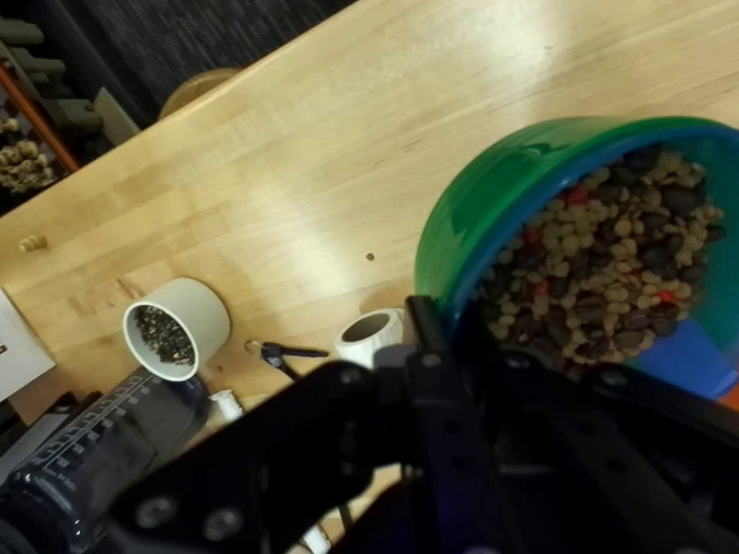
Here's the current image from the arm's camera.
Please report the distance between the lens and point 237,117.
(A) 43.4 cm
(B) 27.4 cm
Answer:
A
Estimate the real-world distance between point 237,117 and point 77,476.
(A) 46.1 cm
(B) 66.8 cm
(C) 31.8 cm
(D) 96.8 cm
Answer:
C
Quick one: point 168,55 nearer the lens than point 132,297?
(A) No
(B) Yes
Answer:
A
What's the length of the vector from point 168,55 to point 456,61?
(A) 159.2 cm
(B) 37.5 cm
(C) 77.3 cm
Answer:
A
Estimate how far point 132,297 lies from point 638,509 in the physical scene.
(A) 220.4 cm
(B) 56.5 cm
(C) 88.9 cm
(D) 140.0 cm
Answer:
B
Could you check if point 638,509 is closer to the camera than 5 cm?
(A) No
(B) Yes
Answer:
A
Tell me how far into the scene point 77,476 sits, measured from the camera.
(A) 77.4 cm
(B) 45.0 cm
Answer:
B
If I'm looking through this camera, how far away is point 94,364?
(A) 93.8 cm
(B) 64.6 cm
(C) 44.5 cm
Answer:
B
